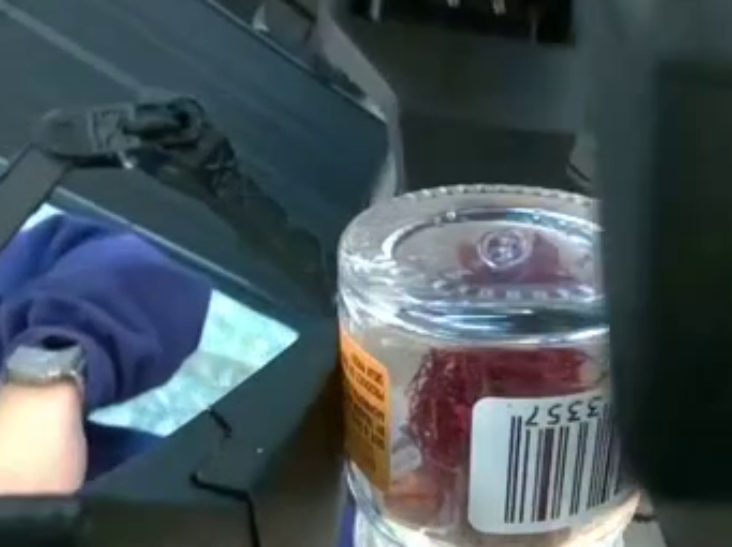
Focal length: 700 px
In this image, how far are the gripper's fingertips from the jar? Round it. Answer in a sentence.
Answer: The gap from the gripper tips to the jar is around 4 cm.
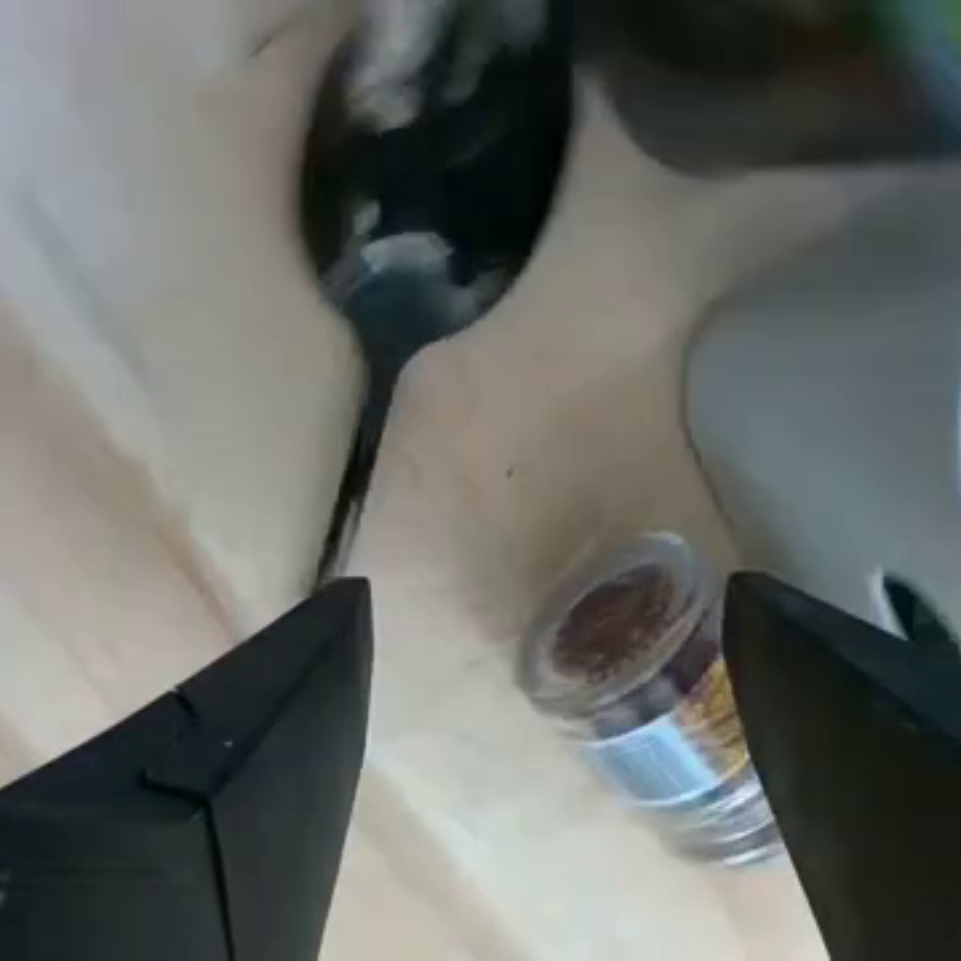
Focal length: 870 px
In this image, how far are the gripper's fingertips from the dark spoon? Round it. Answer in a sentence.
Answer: The gap from the gripper tips to the dark spoon is around 7 cm.
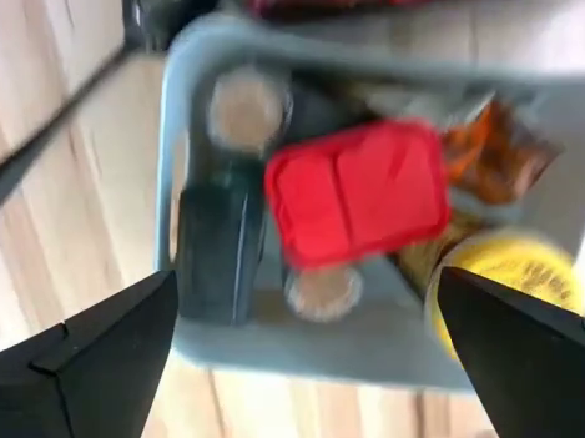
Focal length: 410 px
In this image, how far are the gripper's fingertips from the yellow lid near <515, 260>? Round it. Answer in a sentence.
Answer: The gap from the gripper tips to the yellow lid near <515, 260> is around 7 cm.
